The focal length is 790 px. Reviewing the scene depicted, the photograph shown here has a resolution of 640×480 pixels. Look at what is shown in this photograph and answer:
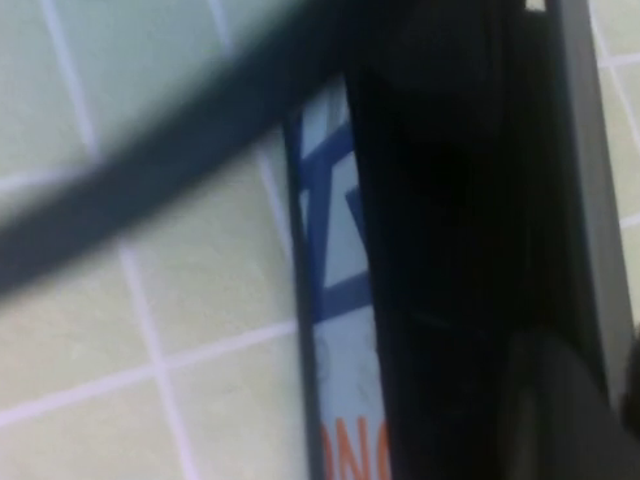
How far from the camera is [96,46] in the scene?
0.627ft

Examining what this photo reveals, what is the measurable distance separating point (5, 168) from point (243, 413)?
77 millimetres

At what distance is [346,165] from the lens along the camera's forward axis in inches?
6.65

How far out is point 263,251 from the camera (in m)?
0.195

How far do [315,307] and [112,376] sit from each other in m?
0.049

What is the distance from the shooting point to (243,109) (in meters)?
0.202

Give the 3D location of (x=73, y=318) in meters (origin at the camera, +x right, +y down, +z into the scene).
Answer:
(-0.054, 0.017, 0.174)

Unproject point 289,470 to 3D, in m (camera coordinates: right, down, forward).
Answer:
(-0.007, 0.054, 0.184)

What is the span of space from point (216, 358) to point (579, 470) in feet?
0.381

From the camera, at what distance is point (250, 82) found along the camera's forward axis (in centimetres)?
20.5

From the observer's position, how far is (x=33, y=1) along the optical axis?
188mm

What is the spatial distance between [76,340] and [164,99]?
2.47 inches

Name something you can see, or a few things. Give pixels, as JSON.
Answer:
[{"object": "black lid", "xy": [450, 240]}]

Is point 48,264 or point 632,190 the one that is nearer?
point 48,264

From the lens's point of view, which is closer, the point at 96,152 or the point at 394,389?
the point at 394,389

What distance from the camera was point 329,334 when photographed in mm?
179

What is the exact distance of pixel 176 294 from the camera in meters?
0.184

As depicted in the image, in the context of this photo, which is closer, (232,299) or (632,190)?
(232,299)
